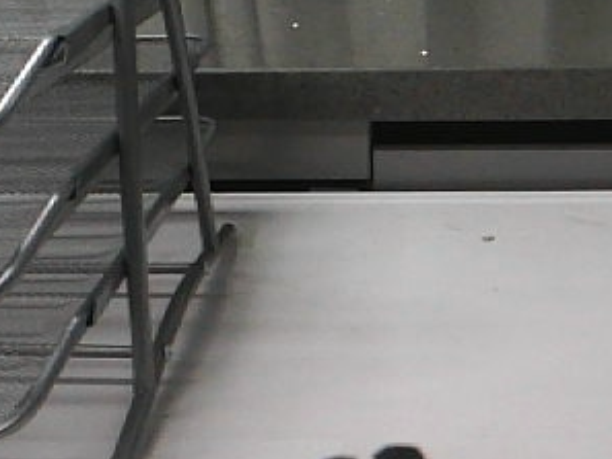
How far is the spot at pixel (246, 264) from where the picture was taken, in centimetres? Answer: 64.8 cm
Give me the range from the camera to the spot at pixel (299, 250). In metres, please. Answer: 0.663 m
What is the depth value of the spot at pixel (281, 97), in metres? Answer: 0.729 m
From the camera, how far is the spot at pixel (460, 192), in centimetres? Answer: 74.6 cm
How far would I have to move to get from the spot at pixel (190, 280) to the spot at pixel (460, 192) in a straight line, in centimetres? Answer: 24.9 cm
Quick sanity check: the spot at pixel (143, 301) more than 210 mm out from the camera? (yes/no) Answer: yes
